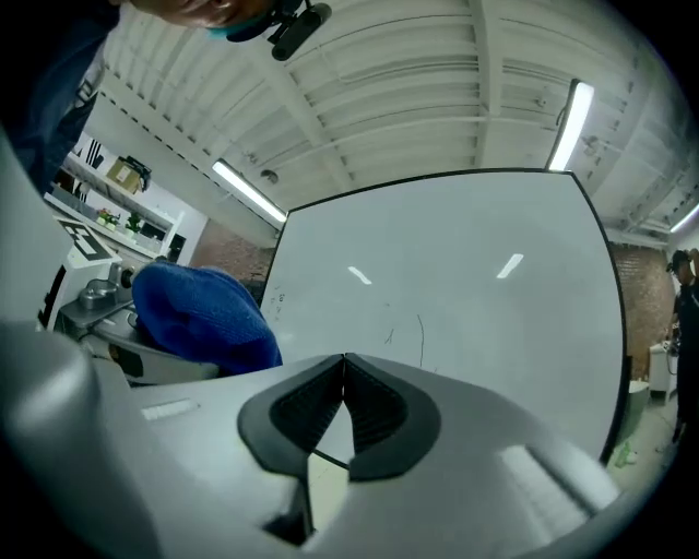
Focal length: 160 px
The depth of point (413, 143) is 1225 mm.
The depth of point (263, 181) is 2056 mm.
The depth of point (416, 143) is 1217 mm.
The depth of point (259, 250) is 3410 mm.
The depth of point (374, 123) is 1127 mm.
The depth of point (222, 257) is 3808 mm.
